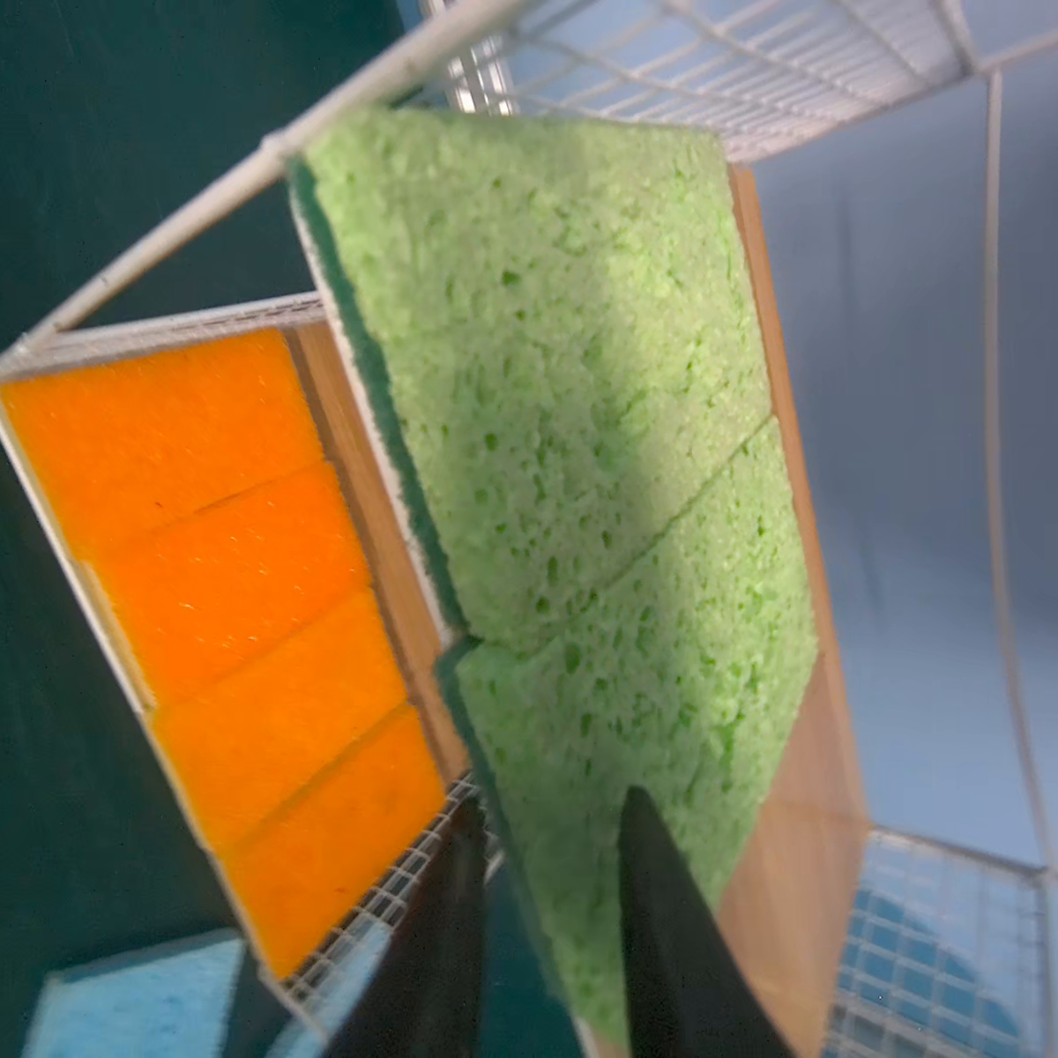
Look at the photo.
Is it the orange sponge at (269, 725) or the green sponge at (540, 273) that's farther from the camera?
The orange sponge.
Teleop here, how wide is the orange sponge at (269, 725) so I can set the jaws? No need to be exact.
65 mm.
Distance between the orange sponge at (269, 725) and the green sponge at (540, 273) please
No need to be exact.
272 mm.
